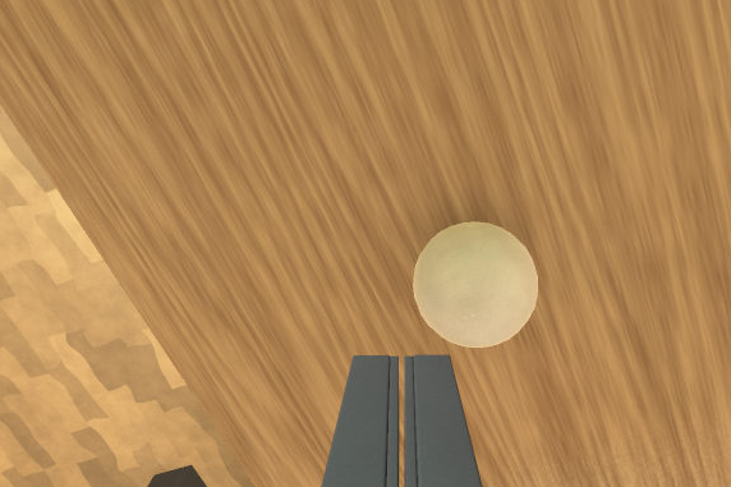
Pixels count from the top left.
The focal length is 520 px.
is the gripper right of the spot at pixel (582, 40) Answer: no
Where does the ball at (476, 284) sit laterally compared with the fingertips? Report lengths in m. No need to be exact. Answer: 0.04 right
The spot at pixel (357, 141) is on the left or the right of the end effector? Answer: left
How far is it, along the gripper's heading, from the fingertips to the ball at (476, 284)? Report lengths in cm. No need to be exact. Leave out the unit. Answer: 13
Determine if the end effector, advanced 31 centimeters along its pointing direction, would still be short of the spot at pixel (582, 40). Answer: no
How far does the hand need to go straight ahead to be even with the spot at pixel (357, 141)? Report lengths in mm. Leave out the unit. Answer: 201
